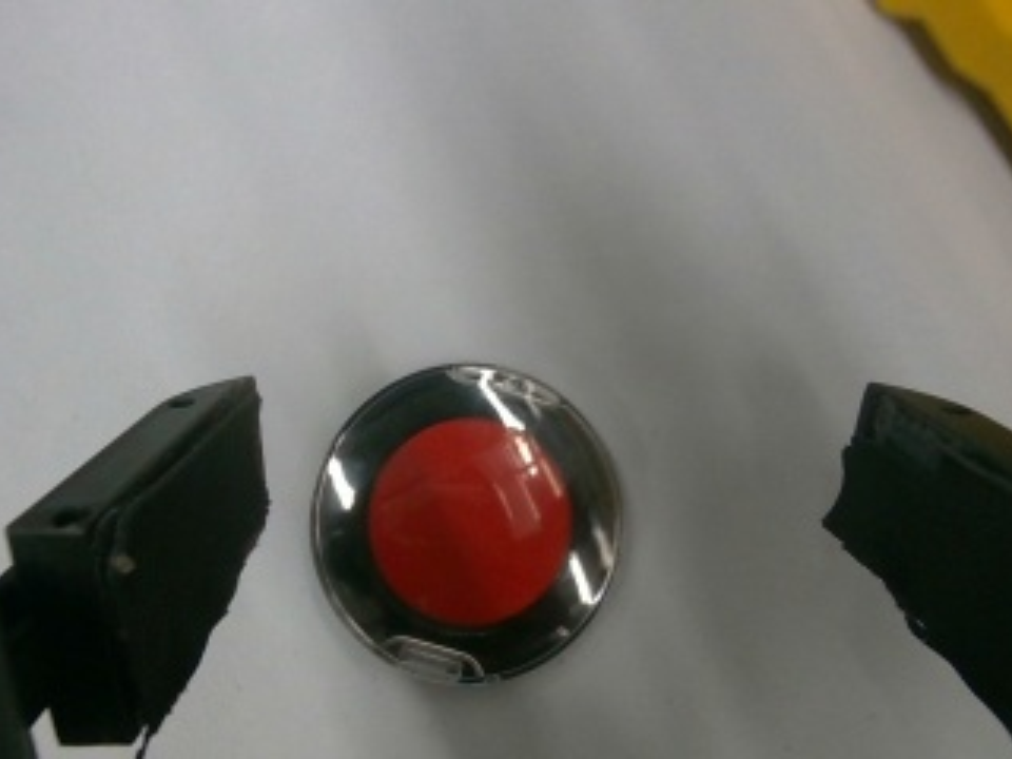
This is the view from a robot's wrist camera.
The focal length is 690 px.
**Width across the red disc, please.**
1.6 in

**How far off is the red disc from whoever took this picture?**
5.4 in

